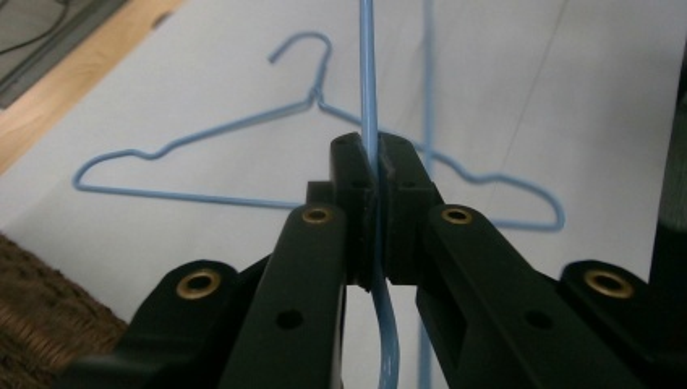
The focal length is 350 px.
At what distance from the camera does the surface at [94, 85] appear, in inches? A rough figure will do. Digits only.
15
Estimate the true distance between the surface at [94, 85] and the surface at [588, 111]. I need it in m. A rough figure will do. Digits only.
0.49
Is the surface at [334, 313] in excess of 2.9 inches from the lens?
no
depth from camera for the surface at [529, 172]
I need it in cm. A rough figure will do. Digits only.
27
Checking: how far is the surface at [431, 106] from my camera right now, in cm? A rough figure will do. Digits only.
31
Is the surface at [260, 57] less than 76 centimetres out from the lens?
yes
